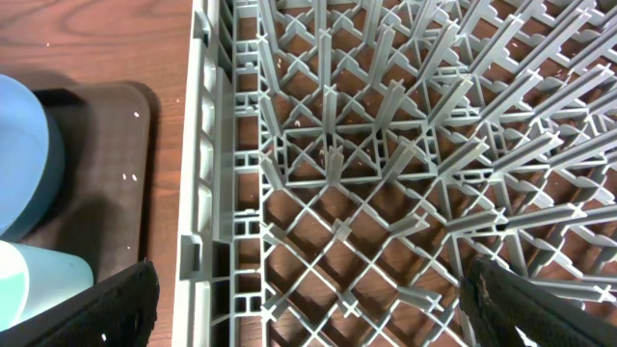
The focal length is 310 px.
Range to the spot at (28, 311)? The depth at the spot at (28, 311) is 21.7 cm.
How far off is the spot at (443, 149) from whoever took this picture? The estimated depth of the spot at (443, 149) from the camera is 31.0 cm.
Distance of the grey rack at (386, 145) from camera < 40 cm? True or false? true
